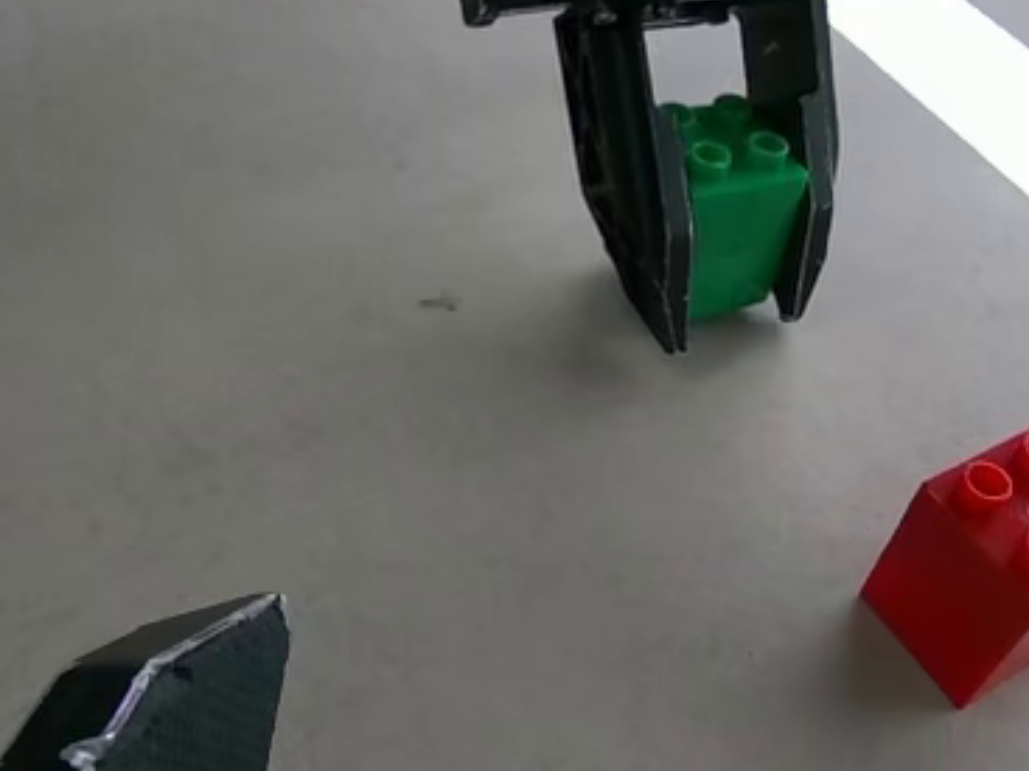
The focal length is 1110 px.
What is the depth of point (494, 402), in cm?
23.7
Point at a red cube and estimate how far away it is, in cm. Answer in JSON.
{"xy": [1010, 528], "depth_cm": 18.6}
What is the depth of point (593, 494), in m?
0.224
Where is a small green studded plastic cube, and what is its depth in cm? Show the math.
Pixel: (750, 192)
Opposite edges: (732, 95), (755, 304)
Apparent span = sqrt((755 - 732)^2 + (304 - 95)^2) = 210 px
Real span ≈ 4.6 cm
Depth = focal length * real span / apparent span = 1110 * 4.6 / 210 = 24.3 cm
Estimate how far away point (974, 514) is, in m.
0.187
